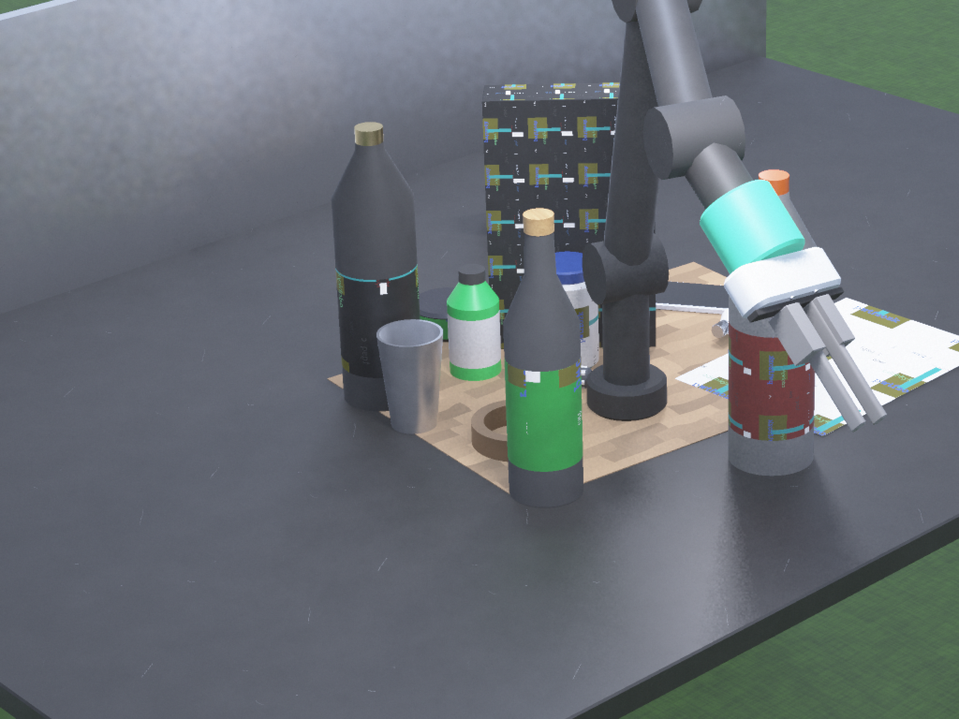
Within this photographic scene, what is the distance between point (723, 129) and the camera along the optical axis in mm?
2351

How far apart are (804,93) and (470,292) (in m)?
1.03

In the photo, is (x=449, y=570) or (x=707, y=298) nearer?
(x=449, y=570)

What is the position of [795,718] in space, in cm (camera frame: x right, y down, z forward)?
(47.2, 53.6, 392.6)

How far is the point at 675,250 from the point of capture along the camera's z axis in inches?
127.28

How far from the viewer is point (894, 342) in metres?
2.96

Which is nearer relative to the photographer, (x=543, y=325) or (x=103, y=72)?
(x=543, y=325)

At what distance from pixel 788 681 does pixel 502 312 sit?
1.27m

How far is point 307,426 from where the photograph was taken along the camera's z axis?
111.21 inches

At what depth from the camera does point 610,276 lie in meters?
2.73

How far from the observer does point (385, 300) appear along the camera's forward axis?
110.05 inches

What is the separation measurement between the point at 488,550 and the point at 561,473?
12.0cm

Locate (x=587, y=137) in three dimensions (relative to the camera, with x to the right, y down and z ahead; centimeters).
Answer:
(11.8, -24.3, 287.1)

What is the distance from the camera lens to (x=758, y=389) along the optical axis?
104.13 inches

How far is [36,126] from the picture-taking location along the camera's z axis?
3.08 metres

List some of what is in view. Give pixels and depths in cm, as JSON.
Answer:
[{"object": "bottle", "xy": [474, 327], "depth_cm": 288.3}]

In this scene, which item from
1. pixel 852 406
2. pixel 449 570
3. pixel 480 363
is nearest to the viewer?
pixel 852 406

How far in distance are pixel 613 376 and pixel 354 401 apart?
0.29m
